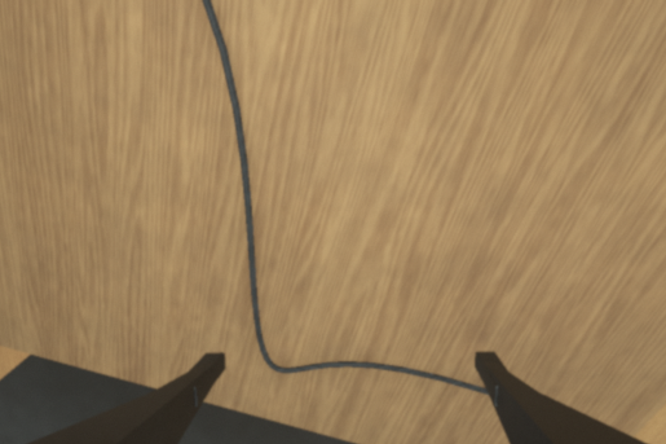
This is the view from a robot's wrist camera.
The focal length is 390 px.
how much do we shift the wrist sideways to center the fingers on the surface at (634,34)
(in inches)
8.3 to the right
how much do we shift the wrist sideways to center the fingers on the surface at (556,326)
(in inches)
8.3 to the right
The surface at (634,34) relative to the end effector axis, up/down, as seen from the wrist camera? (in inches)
7.4 up
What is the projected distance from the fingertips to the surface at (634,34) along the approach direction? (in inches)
6.3
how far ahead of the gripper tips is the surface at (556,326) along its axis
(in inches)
9.8
